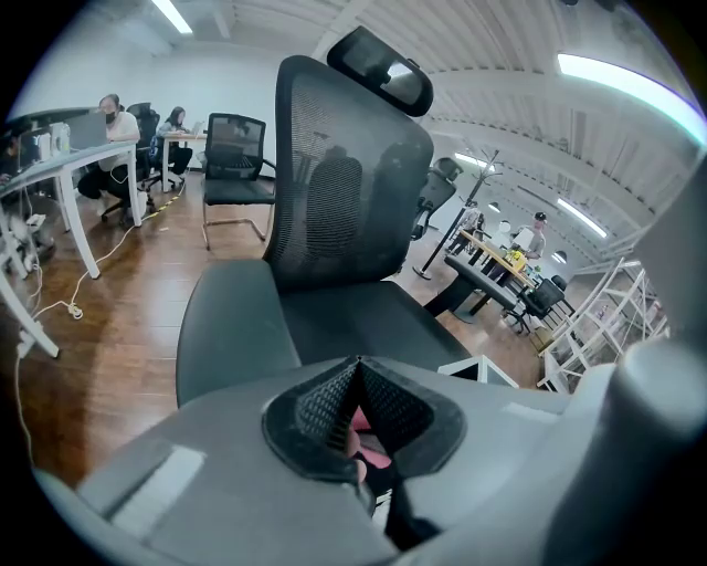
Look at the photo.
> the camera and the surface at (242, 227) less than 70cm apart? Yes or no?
No
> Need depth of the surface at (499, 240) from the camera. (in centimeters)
About 140.6cm
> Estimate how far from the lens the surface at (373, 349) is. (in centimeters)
About 36.1cm
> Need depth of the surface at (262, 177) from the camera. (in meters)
About 2.476m
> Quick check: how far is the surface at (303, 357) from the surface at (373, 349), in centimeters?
About 15.8cm
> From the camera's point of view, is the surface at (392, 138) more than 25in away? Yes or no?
No
